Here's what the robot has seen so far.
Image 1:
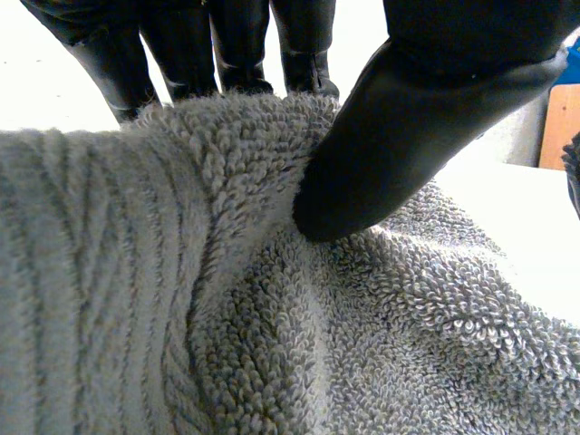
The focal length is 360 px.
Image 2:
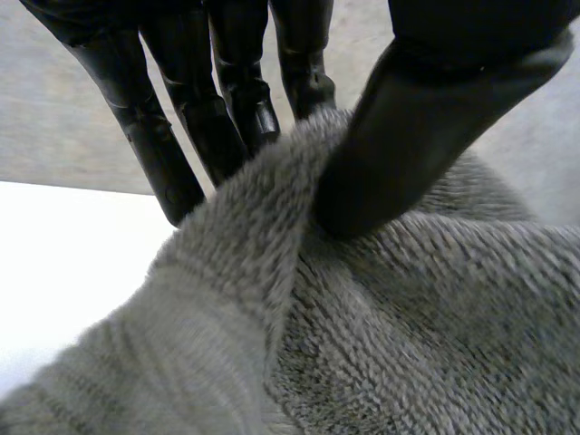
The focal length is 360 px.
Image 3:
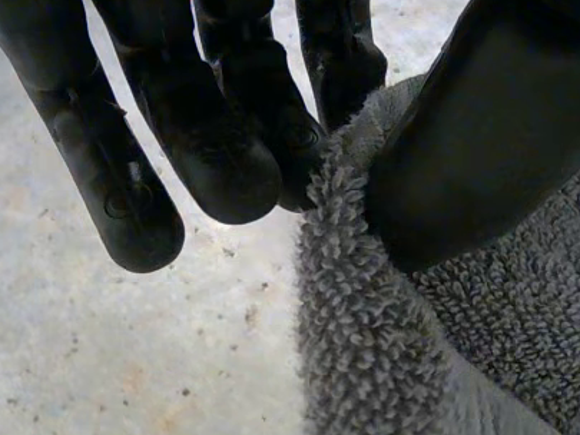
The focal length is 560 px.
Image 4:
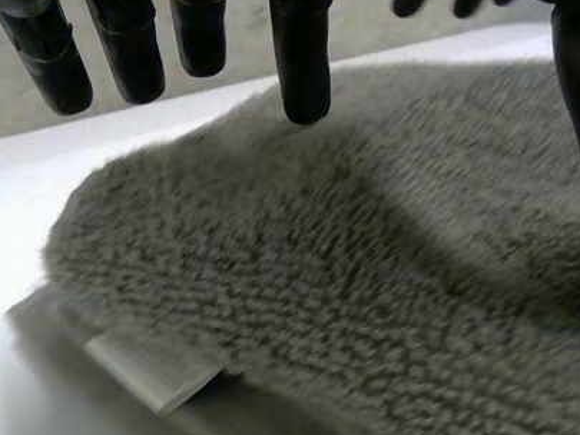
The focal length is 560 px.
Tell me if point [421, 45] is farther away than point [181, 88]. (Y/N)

Y

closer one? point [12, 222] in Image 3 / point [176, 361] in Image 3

Looking at point [12, 222] in Image 3 and point [176, 361] in Image 3, the camera sits closer to point [176, 361] in Image 3.

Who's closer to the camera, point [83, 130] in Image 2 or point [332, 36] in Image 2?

Point [83, 130] in Image 2 and point [332, 36] in Image 2 differ in depth, and the closer of them is point [83, 130] in Image 2.

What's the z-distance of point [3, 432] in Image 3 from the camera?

Point [3, 432] in Image 3 appears at a camera distance of 55.3 cm.

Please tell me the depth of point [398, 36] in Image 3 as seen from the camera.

Along the camera's viewing axis, point [398, 36] in Image 3 is 85.3 cm out.

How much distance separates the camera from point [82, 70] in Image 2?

From where the picture was taken, point [82, 70] in Image 2 is about 50.5 cm away.

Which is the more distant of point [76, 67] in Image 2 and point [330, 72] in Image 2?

As for point [76, 67] in Image 2 and point [330, 72] in Image 2, the farther away is point [330, 72] in Image 2.

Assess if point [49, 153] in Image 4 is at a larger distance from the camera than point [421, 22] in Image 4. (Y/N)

N

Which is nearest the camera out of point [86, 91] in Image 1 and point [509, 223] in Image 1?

Of point [509, 223] in Image 1 and point [86, 91] in Image 1, the one nearer the lens is point [509, 223] in Image 1.

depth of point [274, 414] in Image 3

The range from the camera to point [274, 414] in Image 3 is 53.3 cm.

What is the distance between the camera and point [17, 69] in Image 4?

Seen from the camera, point [17, 69] in Image 4 lies at a depth of 59.5 cm.

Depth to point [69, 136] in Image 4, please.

In camera coordinates, point [69, 136] in Image 4 has a depth of 57.1 cm.

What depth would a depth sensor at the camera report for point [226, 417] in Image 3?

The depth of point [226, 417] in Image 3 is 53.7 cm.

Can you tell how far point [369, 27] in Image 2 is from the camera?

Seen from the camera, point [369, 27] in Image 2 lies at a depth of 64.2 cm.

